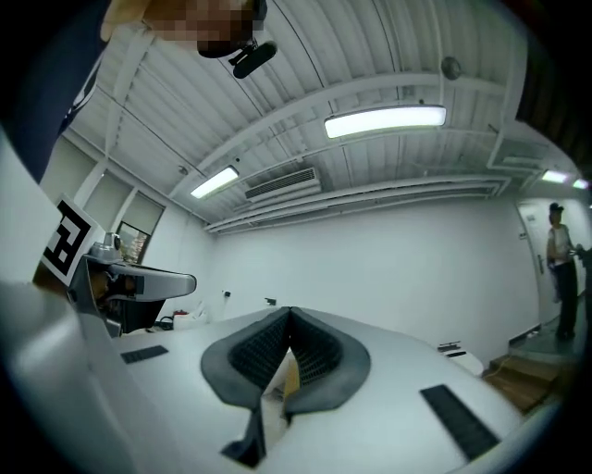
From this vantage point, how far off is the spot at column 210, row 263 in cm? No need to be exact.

325

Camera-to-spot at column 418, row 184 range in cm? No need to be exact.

137

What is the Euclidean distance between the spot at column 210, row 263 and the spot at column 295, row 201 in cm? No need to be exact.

271

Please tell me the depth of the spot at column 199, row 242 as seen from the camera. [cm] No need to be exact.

315

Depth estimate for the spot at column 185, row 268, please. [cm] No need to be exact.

276

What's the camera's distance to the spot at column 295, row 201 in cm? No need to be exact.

204

